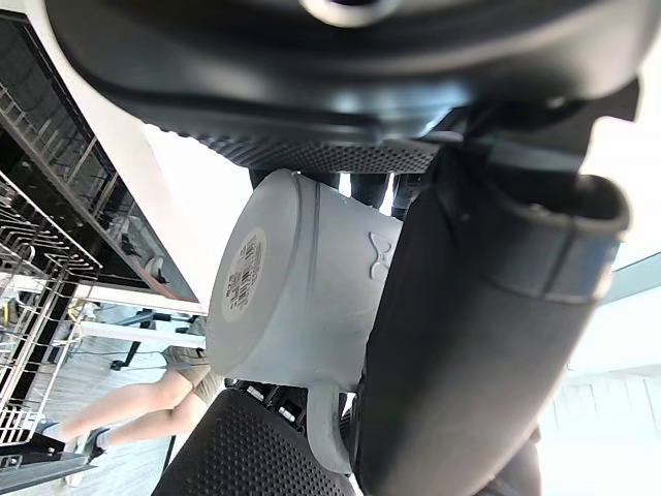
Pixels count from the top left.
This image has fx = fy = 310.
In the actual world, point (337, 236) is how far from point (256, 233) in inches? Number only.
1.3
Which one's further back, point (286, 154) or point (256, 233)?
point (256, 233)
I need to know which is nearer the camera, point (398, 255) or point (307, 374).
point (398, 255)
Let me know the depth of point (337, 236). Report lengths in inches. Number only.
4.2
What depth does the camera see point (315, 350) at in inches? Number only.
4.1
